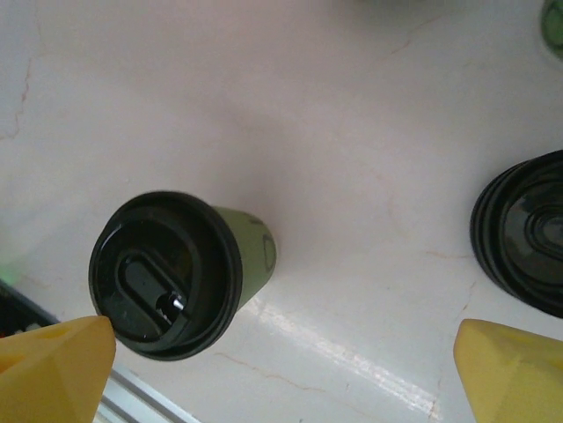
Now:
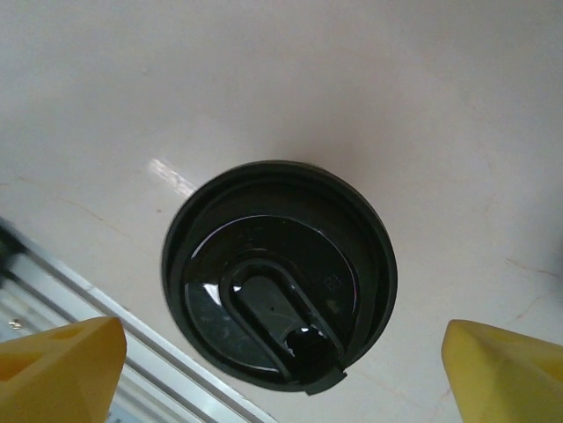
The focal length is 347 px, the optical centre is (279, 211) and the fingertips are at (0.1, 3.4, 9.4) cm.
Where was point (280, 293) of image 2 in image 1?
[147, 272]
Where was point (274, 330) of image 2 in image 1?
[148, 300]
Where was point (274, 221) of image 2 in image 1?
[137, 223]
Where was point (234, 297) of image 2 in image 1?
[123, 281]
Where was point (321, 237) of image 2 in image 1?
[162, 225]
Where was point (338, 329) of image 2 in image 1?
[184, 288]
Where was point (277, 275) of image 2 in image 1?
[143, 259]
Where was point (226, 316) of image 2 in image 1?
[122, 300]
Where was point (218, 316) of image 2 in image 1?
[119, 302]
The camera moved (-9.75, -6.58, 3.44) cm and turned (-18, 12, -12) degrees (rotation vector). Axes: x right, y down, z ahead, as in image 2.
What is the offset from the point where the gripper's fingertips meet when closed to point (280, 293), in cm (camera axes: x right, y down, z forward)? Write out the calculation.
Match in image 1: (147, 272)
Lens distortion: small
Corrected for the turn = (147, 272) rotated by (18, -12, 12) degrees = (54, 122)
Parallax in x = 54 − 280 = -226 px
Pixels from centre = 54 − 279 = -225 px
Depth = (focal length × move right − pixels from centre × move ahead) ÷ parallax = (347 × (-9.75) − (-225) × 3.44) ÷ (-226) = (-3383.25 − (-774)) ÷ (-226) = -2609.25 ÷ (-226) = 11.5 cm
Right of the camera = (x − centre x) × depth ÷ focal length = (280 − 279) × 11.5 ÷ 347 = 0.0 cm
Down from the camera = (y − centre y) × depth ÷ focal length = (293 − 211) × 11.5 ÷ 347 = 2.7 cm
From the fingertips = (right, down, depth) − fingertips = (0.0, 2.7, 11.5) − (0.1, 3.4, 9.4) = (-0.1, -0.7, 2.1) cm
If I closed now, would that point be between the fingertips? no
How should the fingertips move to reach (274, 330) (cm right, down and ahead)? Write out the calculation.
Match in image 1: (148, 300)
Lens distortion: small
Corrected for the turn = (148, 300) rotated by (18, -12, 12) degrees = (54, 153)
Parallax in x = 54 − 274 = -220 px
Pixels from centre = 54 − 279 = -225 px
Depth = (focal length × move right − pixels from centre × move ahead) ÷ parallax = (347 × (-9.75) − (-225) × 3.44) ÷ (-220) = (-3383.25 − (-774)) ÷ (-220) = -2609.25 ÷ (-220) = 11.9 cm
Right of the camera = (x − centre x) × depth ÷ focal length = (274 − 279) × 11.9 ÷ 347 = -0.2 cm
Down from the camera = (y − centre y) × depth ÷ focal length = (330 − 211) × 11.9 ÷ 347 = 4.1 cm
From the fingertips = (right, down, depth) − fingertips = (-0.2, 4.1, 11.9) − (0.1, 3.4, 9.4) = (-0.3, 0.7, 2.5) cm
If I closed now, would that point be between the fingertips? no
